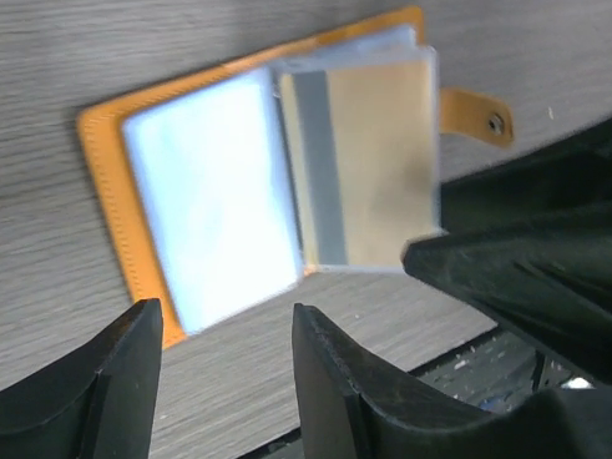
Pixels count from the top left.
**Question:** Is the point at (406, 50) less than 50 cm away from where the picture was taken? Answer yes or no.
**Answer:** Yes.

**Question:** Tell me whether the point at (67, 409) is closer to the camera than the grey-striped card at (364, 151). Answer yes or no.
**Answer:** Yes.

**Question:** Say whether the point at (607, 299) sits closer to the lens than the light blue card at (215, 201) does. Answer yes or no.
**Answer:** Yes.

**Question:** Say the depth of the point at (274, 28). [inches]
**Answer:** 8.2 in.

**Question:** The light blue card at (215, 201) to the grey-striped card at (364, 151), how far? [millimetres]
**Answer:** 64 mm.

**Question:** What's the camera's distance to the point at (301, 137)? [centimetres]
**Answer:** 22.1 cm.

